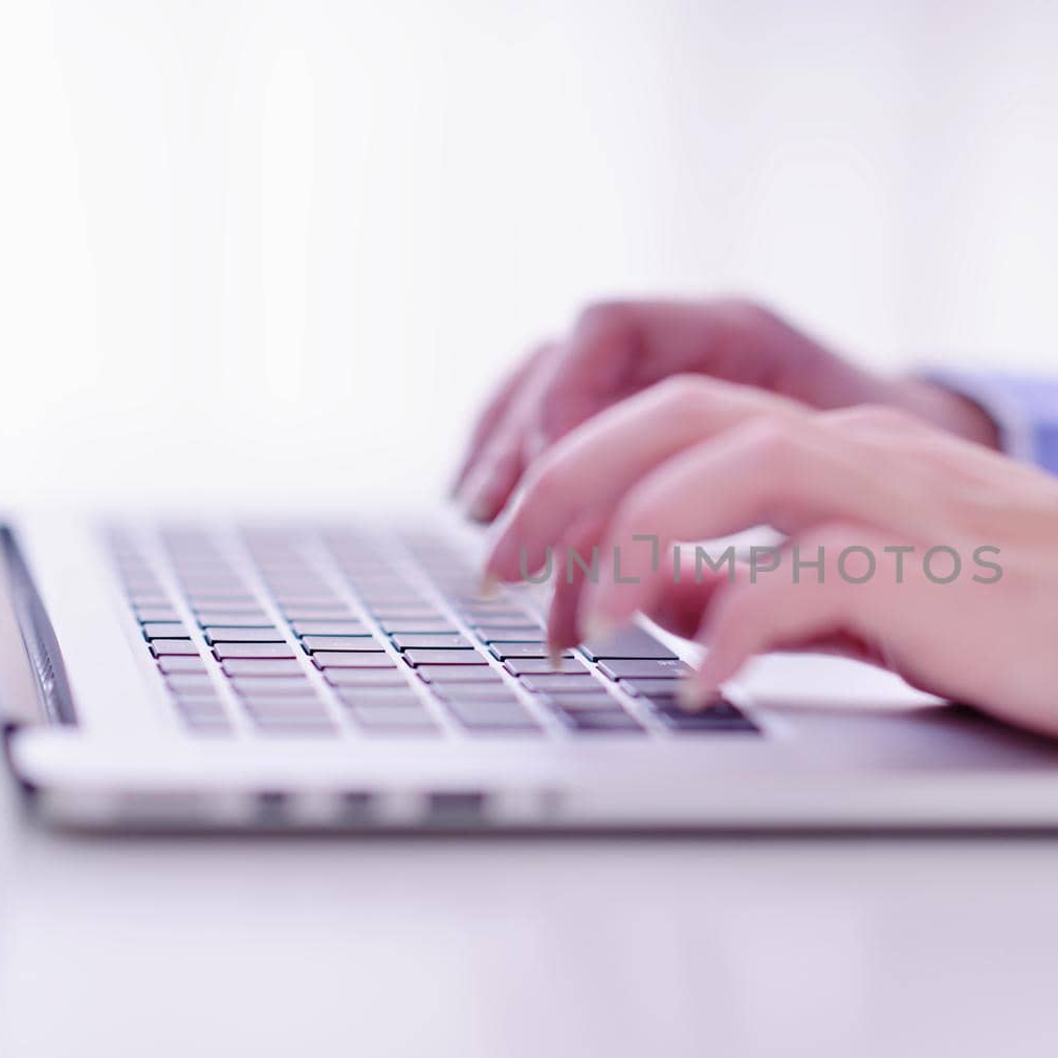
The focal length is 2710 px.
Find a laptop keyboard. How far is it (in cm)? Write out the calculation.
Position in the image: (377, 642)
Opposite edges: (126, 596), (754, 727)
Span in pixels = √((754 − 126)² + (727 − 596)²) = 642 px
Physical span ≈ 11.5 cm
Depth = focal length × physical span / span in pixels = 2710 × 11.5 / 642 = 48.5 cm
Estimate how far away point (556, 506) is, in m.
0.439
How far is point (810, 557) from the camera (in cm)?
42.6
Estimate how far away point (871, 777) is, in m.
0.407
